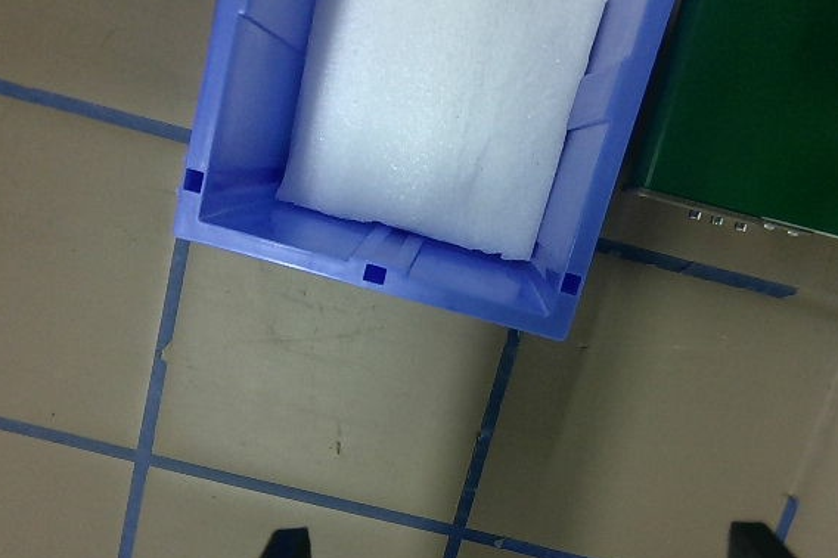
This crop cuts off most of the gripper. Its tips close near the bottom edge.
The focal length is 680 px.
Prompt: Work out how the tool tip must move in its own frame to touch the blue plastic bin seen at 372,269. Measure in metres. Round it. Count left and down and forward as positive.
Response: 0.06, -0.05, 0.18

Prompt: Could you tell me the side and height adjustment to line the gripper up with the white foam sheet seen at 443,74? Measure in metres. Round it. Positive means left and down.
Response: 0.02, -0.17

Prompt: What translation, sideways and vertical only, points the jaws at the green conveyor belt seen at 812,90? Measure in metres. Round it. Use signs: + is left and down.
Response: -0.18, -0.15

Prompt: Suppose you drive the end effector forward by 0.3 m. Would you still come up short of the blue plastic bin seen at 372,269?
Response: No

